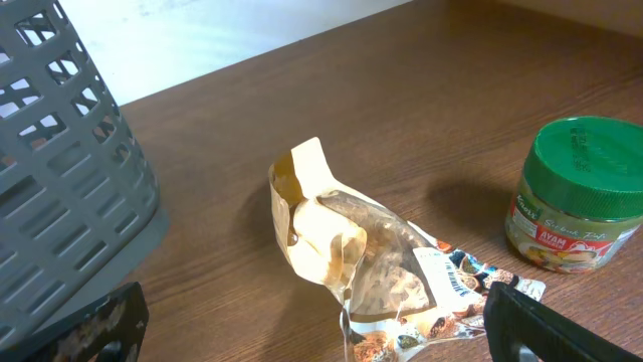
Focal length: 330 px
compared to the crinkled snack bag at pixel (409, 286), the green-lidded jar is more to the right in this shot.
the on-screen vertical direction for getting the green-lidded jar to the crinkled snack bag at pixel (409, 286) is down
